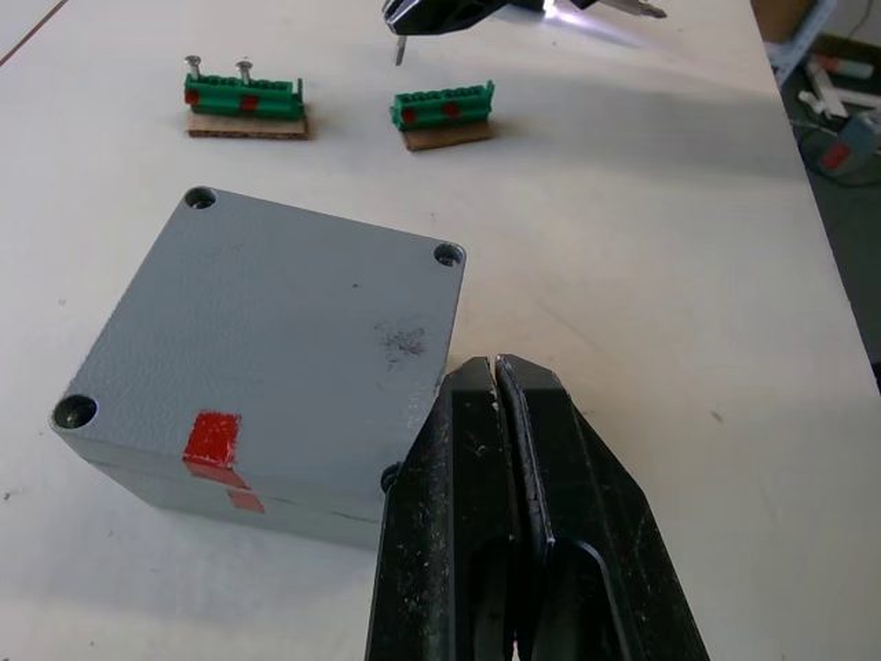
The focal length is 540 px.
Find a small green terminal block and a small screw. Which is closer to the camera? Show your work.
Small green terminal block: pixel (463, 103), depth ≈ 24.6 cm
Small screw: pixel (194, 61), depth ≈ 21.9 cm
Compare the depths: 21.9 < 24.6
Answer: small screw
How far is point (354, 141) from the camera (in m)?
0.240
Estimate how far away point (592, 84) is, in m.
0.293
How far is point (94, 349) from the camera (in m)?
0.114
